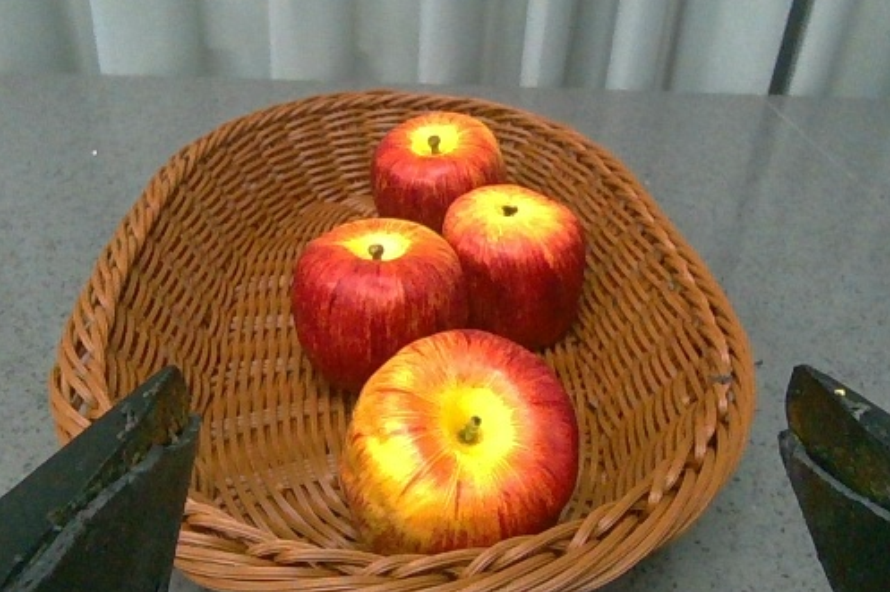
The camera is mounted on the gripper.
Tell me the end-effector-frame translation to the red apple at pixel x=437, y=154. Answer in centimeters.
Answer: right: 0.5 / down: 7.7 / forward: 24.8
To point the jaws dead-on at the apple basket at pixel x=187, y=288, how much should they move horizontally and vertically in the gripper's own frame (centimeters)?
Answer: left: 11.0 / down: 11.6
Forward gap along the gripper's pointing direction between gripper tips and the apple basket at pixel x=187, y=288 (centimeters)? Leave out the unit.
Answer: 18.9
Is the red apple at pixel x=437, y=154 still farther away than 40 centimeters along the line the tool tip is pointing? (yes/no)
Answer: no
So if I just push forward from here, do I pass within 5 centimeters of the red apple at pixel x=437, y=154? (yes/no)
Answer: no
